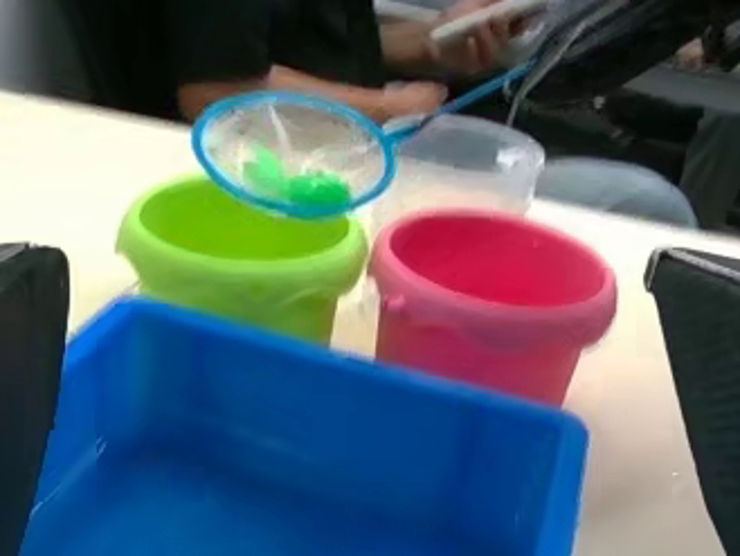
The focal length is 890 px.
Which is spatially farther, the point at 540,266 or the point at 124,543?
the point at 540,266

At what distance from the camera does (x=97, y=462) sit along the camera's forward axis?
1.179 feet

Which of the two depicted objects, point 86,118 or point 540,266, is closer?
point 540,266

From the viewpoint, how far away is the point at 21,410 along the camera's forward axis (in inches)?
3.12

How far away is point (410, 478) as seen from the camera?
13.58 inches

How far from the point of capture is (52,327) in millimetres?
92

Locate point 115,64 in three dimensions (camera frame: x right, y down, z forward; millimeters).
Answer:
(-293, -246, 1014)

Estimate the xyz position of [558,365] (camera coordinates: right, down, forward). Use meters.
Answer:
(0.081, 0.038, 0.388)

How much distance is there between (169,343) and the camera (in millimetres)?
353

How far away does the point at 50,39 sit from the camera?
3.260ft

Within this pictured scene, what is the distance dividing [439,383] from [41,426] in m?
0.255

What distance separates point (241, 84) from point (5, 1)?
0.261 metres

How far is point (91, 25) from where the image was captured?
0.964 metres

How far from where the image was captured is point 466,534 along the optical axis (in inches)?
13.60

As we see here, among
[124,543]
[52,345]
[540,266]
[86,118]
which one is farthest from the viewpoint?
[86,118]

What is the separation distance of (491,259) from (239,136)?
132 mm

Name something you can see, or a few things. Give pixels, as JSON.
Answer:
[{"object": "clear cup", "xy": [471, 165]}]

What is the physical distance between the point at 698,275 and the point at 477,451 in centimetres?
24.9
